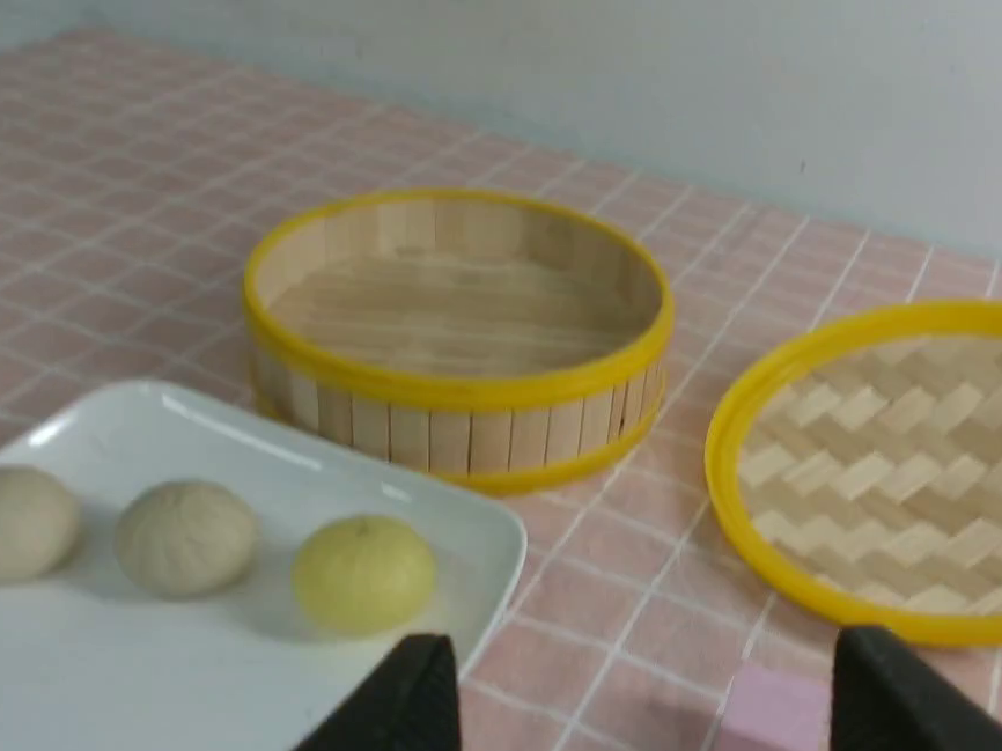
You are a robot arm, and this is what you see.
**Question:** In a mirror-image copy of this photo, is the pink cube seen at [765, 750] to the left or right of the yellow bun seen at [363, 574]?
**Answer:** Left.

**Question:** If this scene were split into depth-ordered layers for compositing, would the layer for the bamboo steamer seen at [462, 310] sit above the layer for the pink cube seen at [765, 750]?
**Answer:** No.

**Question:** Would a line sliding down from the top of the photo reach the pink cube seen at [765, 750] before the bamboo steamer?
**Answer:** No.

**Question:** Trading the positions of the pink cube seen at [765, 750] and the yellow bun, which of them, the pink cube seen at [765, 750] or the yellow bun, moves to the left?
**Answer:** The pink cube.

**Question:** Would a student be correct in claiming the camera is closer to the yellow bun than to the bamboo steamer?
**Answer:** Yes.

